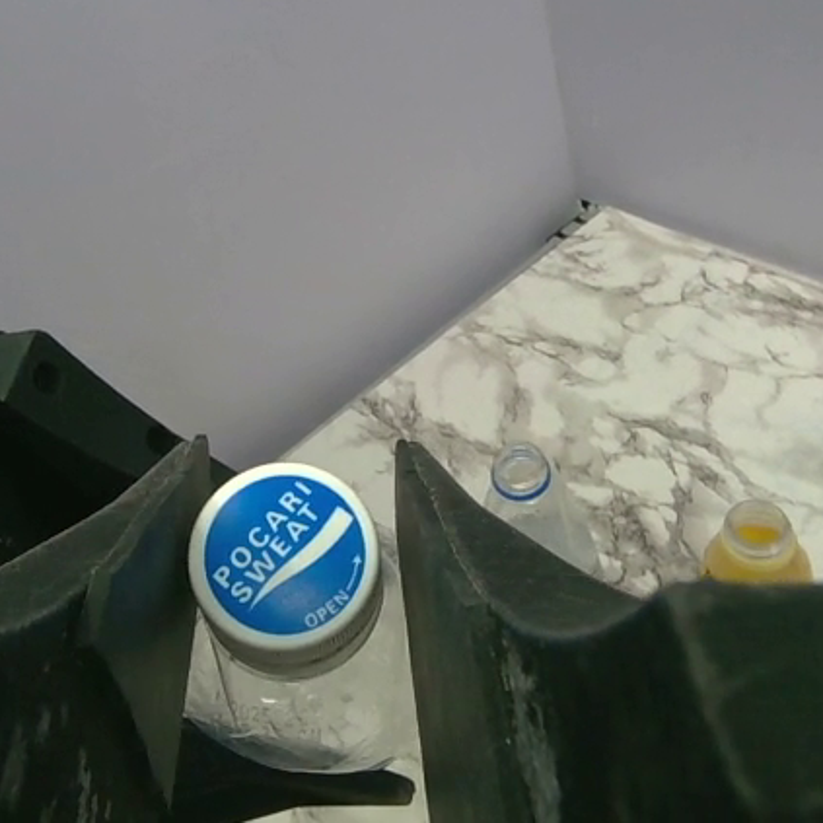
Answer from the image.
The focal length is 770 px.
Question: If a robot told to pick up whichever of the yellow bottle near column 755, row 549 or the blue cap near column 285, row 541 is on the left grabbed the wrong one, which did it grab?
Answer: the yellow bottle

Question: Working right-to-left across the frame, which of the yellow bottle near column 755, row 549 and the blue cap near column 285, row 541 gets handled last, the blue cap near column 285, row 541 or the yellow bottle near column 755, row 549?
Answer: the blue cap

